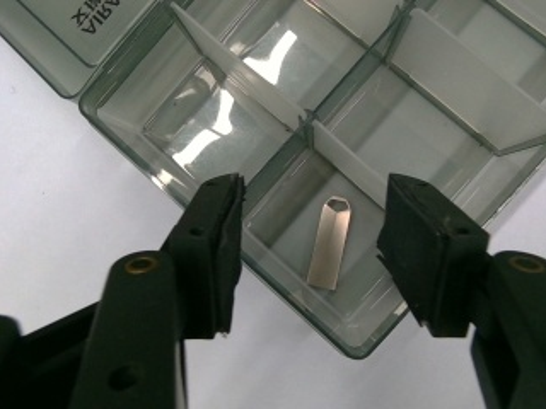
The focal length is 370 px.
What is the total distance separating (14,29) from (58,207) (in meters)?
0.08

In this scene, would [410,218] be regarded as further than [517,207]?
No

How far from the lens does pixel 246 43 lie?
16.5cm

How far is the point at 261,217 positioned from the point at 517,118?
0.336ft

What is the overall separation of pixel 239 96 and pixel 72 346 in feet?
0.40

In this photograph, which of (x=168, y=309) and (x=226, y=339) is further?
(x=226, y=339)

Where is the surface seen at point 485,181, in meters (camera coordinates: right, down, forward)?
(0.089, -0.010, 0.151)

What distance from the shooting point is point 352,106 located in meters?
0.16

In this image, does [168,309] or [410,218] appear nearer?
[168,309]

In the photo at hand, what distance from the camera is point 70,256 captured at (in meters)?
0.17

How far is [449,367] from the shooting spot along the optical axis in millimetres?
149

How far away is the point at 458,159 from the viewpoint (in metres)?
0.15

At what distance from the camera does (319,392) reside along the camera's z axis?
15.5 cm

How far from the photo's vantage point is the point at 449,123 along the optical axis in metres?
0.15

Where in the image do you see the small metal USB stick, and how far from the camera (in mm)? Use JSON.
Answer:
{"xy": [328, 242], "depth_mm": 155}

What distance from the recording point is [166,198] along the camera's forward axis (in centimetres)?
16.7

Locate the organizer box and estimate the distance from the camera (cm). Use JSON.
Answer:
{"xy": [372, 128], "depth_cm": 15.7}

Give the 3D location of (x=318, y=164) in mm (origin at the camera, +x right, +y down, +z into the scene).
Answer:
(20, -17, 158)

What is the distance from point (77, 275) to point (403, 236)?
0.15m
